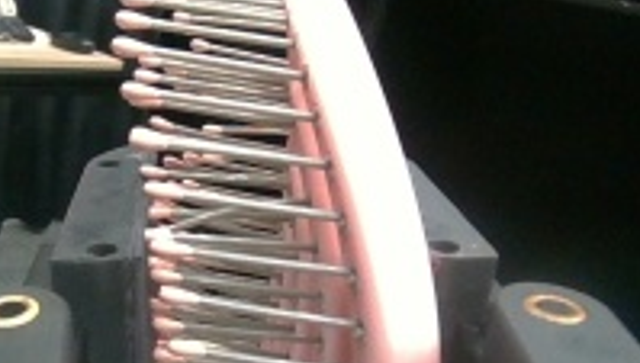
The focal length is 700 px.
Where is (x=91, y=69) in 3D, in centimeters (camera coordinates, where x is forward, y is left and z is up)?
(120.9, 40.3, 19.9)

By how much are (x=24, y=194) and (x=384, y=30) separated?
1.402 m

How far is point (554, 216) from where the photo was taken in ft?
3.711

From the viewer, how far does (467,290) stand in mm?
89

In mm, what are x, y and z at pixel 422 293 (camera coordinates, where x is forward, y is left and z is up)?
(83, -12, -13)

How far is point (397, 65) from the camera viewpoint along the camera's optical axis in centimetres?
132.4

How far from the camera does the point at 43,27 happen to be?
203.4 centimetres

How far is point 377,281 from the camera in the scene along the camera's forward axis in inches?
3.24

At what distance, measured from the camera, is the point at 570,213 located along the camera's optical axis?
112.0 cm

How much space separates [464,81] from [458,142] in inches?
3.97

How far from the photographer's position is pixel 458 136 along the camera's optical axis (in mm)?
1232

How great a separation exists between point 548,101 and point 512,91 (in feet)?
0.191

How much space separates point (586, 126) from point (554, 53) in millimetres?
123

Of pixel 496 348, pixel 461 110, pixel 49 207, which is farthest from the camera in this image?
pixel 49 207

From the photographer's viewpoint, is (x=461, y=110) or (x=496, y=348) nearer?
(x=496, y=348)

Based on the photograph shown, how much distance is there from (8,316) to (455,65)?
1.216 metres

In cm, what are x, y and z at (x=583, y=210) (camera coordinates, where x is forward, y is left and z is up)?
(110.8, -38.5, -4.7)

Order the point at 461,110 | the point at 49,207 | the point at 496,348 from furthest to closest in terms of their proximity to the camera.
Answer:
the point at 49,207 → the point at 461,110 → the point at 496,348

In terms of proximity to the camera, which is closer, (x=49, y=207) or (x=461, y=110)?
(x=461, y=110)

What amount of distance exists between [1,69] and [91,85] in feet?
0.542

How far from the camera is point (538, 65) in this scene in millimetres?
1154

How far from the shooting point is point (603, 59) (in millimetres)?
1095
